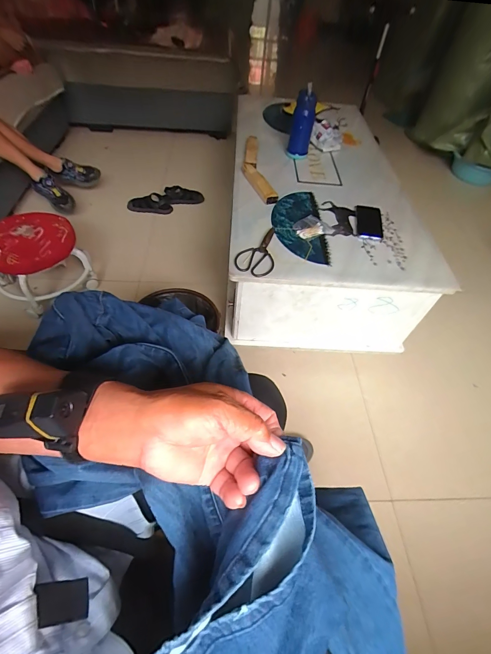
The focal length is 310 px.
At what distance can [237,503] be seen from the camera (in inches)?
9.72

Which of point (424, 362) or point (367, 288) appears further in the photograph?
point (424, 362)

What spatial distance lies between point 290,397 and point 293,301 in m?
0.334

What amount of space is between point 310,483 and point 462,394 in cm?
110.1

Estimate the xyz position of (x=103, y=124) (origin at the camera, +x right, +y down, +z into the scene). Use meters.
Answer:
(-0.921, -1.309, 2.033)

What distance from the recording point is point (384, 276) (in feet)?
2.722

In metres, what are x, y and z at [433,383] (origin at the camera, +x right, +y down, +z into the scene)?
(0.660, 0.200, 1.104)

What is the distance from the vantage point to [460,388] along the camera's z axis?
1127 mm

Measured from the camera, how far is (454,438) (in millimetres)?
1005

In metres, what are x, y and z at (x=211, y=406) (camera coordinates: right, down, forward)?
(-0.028, 0.065, 0.258)

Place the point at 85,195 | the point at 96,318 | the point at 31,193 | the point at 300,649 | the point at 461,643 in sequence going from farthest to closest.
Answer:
the point at 85,195 > the point at 31,193 > the point at 461,643 > the point at 96,318 > the point at 300,649

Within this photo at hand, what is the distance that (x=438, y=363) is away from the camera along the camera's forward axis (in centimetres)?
115.9

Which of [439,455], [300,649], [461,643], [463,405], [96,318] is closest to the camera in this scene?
[300,649]

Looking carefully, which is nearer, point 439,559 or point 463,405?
point 439,559

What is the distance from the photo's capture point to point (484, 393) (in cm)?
114.4

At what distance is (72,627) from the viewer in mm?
319

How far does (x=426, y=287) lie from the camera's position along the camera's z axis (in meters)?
0.812

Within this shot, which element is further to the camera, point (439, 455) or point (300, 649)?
point (439, 455)

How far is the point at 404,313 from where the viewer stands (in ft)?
3.042

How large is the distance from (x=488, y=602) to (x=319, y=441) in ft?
1.727

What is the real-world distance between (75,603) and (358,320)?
2.870ft

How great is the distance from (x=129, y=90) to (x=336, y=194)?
147.8cm

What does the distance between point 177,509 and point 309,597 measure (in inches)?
5.18
